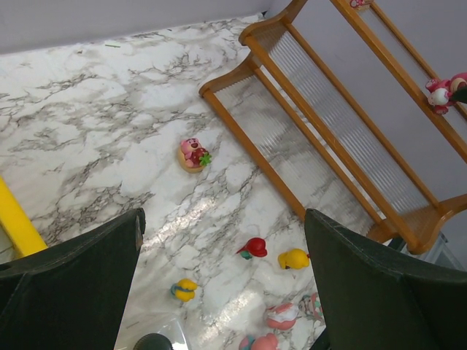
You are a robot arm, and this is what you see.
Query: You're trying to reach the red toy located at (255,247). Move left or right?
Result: right
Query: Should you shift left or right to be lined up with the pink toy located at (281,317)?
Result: right
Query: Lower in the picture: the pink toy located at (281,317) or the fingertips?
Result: the pink toy located at (281,317)
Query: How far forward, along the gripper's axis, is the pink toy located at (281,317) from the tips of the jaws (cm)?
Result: 3.7 centimetres
